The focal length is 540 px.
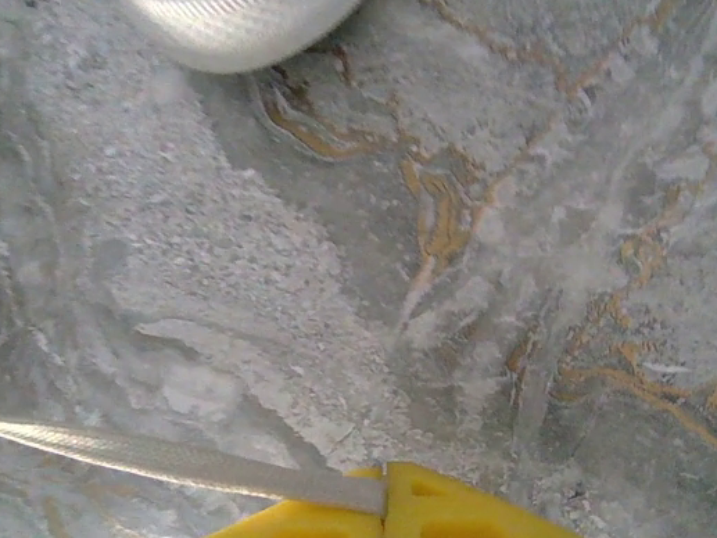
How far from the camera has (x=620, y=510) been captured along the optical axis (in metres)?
0.13

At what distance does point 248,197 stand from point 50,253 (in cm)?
6.8

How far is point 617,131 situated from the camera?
0.14 m

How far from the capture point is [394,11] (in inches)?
6.03

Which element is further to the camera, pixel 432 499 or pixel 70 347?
pixel 70 347

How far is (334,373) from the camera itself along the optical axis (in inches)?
5.83

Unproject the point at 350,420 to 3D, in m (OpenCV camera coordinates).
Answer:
(-0.002, 0.041, 0.146)

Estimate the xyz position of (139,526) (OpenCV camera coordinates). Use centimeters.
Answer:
(-6.4, 7.6, 15.8)

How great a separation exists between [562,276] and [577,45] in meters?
0.06

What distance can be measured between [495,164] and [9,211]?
0.502ft

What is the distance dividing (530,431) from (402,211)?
67 millimetres

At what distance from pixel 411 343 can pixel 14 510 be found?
0.14m

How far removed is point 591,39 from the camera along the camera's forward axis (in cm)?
14.0

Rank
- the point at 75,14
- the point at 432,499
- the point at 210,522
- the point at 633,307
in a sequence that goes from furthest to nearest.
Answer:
the point at 75,14 > the point at 210,522 > the point at 633,307 > the point at 432,499

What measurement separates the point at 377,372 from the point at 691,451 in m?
0.08

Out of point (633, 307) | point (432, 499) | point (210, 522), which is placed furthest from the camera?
point (210, 522)

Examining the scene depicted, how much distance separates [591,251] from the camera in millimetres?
135

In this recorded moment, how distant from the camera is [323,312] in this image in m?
0.15

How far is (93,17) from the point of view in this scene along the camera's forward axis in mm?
177

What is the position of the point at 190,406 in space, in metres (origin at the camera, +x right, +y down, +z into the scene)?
(-0.049, 0.040, 0.157)

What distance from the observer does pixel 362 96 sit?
0.15 m

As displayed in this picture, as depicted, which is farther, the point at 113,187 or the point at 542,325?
the point at 113,187

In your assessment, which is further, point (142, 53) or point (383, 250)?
point (142, 53)
